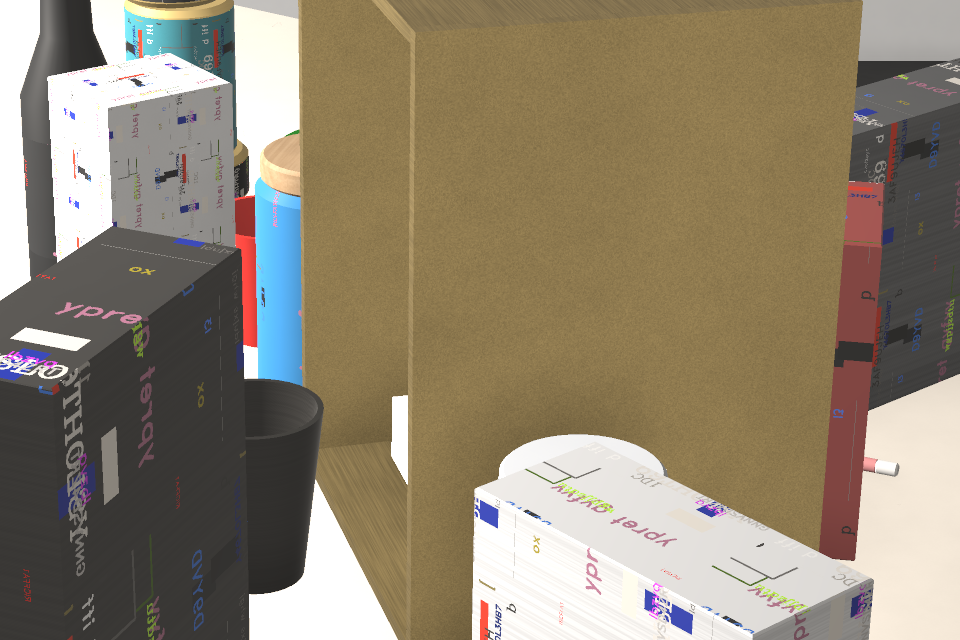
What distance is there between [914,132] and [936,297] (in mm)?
115

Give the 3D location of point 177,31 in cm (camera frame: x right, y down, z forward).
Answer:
(-20.1, -19.2, 170.5)

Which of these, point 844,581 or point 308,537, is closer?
point 844,581

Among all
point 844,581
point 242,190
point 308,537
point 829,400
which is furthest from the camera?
point 242,190

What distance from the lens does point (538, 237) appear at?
3.784ft

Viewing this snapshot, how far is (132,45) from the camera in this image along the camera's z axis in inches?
67.88

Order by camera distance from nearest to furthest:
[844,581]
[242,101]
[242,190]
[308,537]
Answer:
1. [844,581]
2. [308,537]
3. [242,190]
4. [242,101]

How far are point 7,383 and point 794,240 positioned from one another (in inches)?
15.40

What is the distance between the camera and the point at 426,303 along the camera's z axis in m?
1.15

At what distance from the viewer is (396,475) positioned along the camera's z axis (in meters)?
1.39

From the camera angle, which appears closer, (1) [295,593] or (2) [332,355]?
(1) [295,593]

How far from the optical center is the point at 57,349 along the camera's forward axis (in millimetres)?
1016

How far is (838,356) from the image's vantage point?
1.28m

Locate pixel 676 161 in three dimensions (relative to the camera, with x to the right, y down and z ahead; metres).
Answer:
(0.089, -0.072, 1.158)

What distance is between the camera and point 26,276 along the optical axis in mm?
1656

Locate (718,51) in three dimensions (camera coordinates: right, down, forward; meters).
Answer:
(0.106, -0.120, 1.143)

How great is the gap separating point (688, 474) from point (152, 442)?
0.934 ft

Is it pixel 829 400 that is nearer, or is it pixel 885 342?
pixel 829 400

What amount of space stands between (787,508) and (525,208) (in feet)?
0.72

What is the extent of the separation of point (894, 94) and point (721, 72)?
1.136ft

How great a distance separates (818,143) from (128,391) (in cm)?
34.5

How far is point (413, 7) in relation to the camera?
3.719 ft

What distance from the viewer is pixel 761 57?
115.0cm
